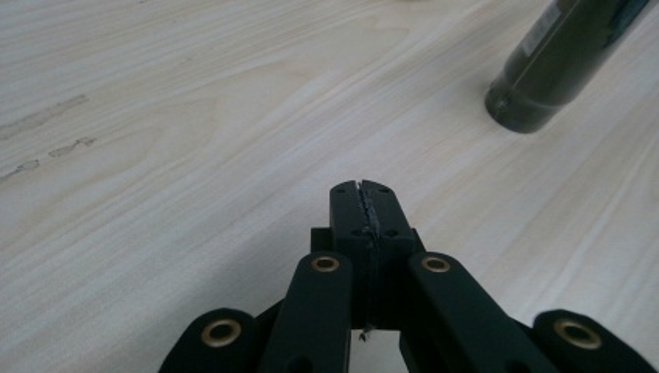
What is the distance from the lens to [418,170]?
16.6 centimetres

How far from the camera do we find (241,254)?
13.6 cm

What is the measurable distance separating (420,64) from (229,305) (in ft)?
0.557

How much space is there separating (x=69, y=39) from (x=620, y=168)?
0.308m

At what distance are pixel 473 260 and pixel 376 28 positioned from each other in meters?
0.153

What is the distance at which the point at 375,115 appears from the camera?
179 millimetres

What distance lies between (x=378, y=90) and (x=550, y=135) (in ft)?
0.330

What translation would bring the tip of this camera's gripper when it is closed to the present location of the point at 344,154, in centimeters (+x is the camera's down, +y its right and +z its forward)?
(-2.2, -0.3, 5.3)

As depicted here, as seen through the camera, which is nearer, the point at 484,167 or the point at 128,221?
the point at 128,221

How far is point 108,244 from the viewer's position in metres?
0.131

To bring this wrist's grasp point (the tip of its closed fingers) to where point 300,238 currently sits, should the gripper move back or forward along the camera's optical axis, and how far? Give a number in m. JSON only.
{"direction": "forward", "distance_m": 0.029}

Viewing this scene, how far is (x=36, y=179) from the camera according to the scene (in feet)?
0.460

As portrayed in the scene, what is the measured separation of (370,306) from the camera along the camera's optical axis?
8.2 centimetres

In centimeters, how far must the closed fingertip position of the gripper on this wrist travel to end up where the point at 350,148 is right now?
6.0

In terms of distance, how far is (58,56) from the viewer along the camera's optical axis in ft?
0.568

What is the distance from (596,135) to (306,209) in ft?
0.572

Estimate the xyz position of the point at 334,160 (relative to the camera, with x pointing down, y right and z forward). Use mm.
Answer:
(-12, 3, 162)

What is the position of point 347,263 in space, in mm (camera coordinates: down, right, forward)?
(17, 4, 73)

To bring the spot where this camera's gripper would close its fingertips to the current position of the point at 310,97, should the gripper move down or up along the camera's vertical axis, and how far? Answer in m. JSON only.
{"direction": "up", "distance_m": 0.054}

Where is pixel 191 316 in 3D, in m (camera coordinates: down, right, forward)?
(0.048, -0.050, 0.123)

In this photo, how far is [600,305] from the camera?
0.144m

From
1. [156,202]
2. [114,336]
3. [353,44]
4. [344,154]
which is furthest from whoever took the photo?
[353,44]

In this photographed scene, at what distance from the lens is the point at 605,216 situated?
0.166 meters

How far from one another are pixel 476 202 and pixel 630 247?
0.076 metres

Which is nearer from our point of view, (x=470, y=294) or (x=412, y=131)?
(x=470, y=294)

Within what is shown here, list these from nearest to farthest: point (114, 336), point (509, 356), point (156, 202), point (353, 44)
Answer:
point (509, 356) → point (114, 336) → point (156, 202) → point (353, 44)
